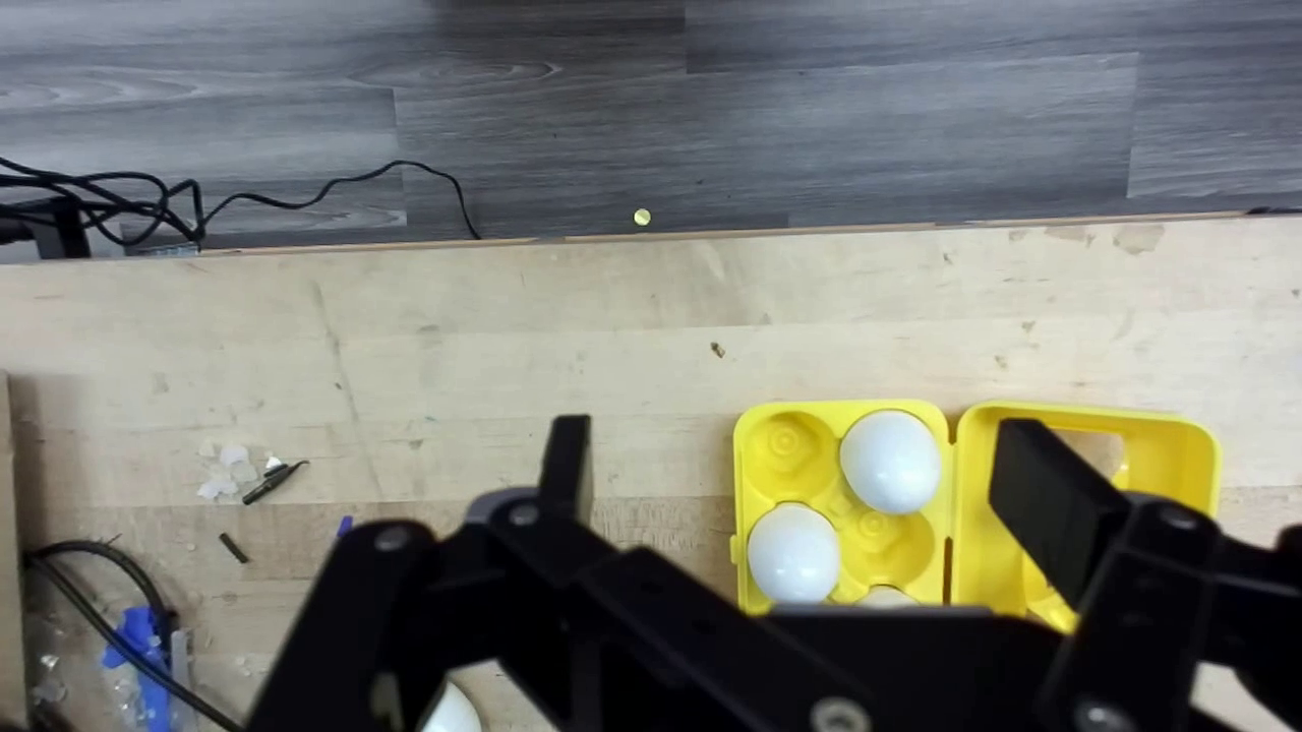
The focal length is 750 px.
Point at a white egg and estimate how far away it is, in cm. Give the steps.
Location: (892, 462)
Edge pixels: (890, 410), (890, 514)
Apparent span = 514 - 410 = 104 px
True span ≈ 4.8 cm
Distance from the camera = focal length * true span / apparent span = 750 * 4.8 / 104 = 34.6 cm
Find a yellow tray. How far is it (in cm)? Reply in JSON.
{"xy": [886, 544], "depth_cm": 38.1}
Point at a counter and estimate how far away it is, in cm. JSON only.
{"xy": [406, 357], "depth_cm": 39.3}
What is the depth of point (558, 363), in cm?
38.9
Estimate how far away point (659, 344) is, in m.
0.384
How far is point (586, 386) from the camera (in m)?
0.391
